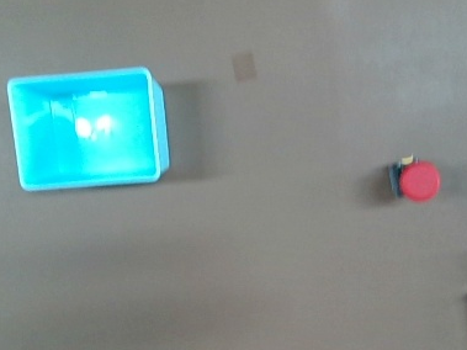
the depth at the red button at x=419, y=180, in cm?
45.7 cm
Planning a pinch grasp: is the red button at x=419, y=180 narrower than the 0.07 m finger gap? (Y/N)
Y
